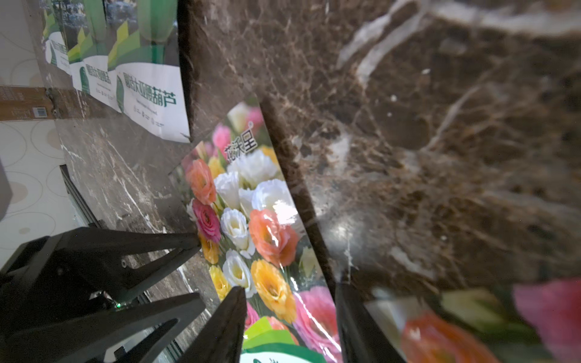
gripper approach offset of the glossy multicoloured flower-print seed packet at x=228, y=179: 4.2 centimetres
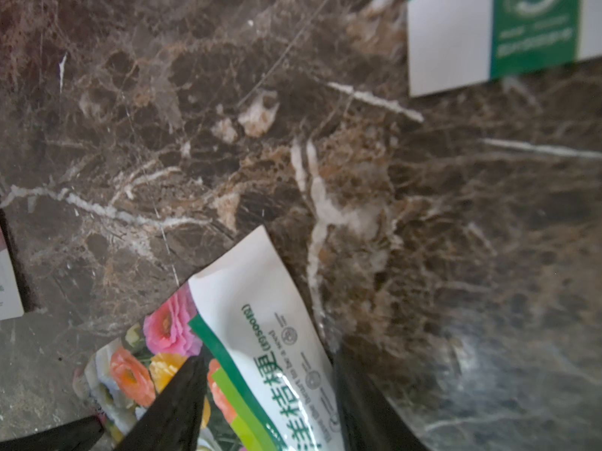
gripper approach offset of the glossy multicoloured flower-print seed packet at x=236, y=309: 1.4 centimetres
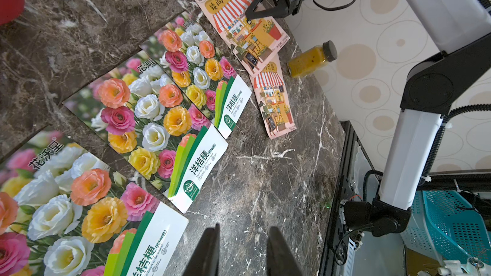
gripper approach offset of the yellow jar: 40.4 centimetres
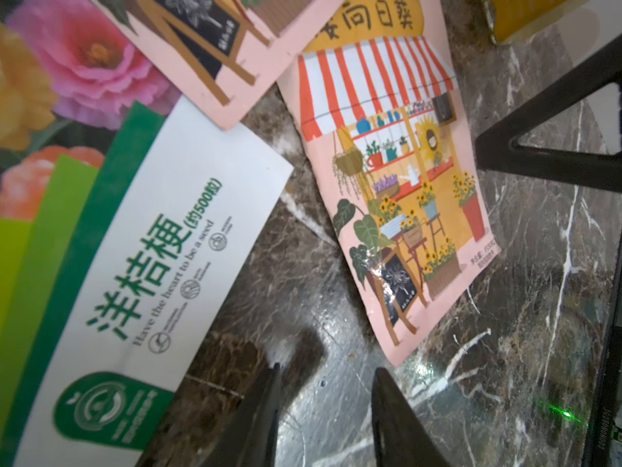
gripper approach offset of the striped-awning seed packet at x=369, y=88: 7.4 centimetres
